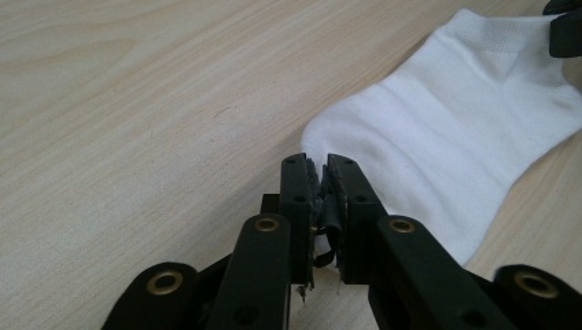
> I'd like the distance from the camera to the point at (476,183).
131 mm
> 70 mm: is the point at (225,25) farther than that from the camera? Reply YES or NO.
YES
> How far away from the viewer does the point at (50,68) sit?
133 mm
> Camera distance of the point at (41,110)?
124 mm
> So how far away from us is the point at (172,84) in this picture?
140 mm
